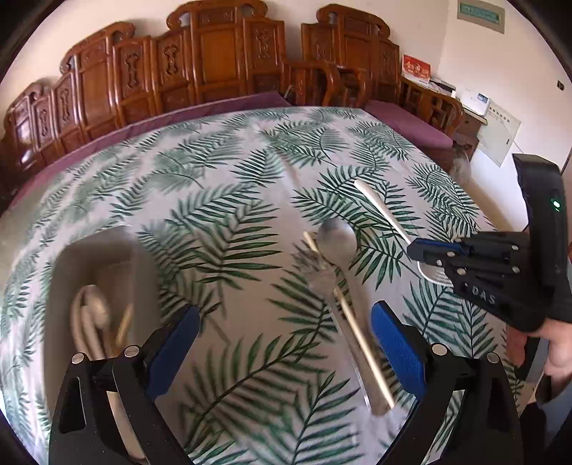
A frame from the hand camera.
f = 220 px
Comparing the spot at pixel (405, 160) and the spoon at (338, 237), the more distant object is the spot at pixel (405, 160).
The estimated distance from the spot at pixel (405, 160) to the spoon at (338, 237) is 28.8cm.
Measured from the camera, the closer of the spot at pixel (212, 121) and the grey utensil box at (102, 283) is the grey utensil box at (102, 283).
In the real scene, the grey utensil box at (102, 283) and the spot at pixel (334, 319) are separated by 24.9cm, point to point.
